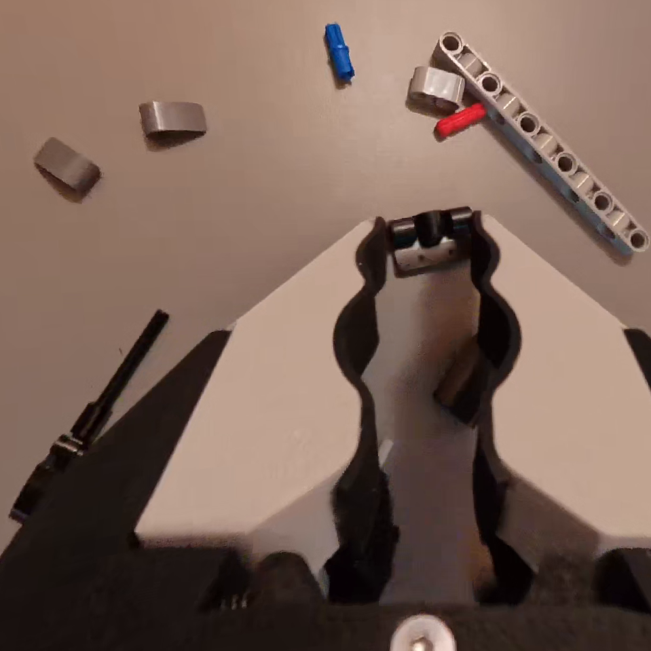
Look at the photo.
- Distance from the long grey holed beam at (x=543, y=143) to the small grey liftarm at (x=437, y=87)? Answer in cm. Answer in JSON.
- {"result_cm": 3.5}
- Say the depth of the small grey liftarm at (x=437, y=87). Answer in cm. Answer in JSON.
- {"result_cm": 14.6}
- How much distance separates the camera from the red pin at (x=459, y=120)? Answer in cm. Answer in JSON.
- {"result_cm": 14.9}
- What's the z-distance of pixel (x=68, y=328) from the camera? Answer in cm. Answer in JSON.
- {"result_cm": 15.6}
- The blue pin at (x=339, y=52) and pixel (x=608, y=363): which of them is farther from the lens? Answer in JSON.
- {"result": "blue pin at (x=339, y=52)"}
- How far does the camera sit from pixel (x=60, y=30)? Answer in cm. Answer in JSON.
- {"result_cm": 15.4}
